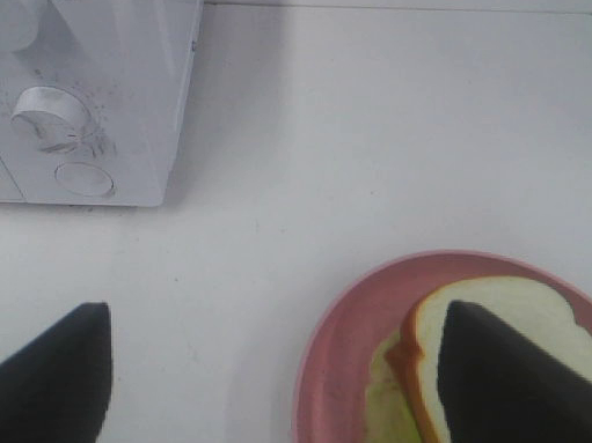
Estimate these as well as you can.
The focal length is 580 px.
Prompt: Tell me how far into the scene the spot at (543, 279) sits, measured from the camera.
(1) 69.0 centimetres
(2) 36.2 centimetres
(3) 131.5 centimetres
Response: 2

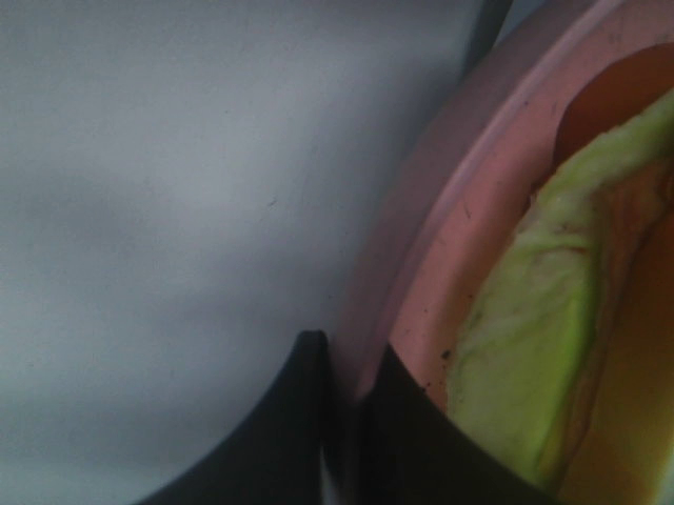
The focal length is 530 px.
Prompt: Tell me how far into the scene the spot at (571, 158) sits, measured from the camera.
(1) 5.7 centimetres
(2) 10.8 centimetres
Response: 2

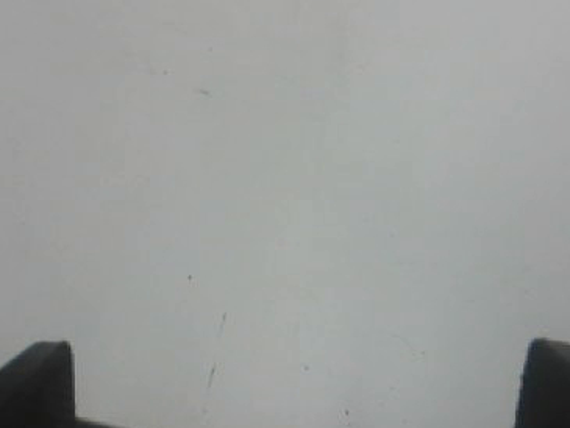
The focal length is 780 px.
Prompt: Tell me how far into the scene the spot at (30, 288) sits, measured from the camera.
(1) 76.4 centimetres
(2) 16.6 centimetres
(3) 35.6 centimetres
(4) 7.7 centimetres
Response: 3

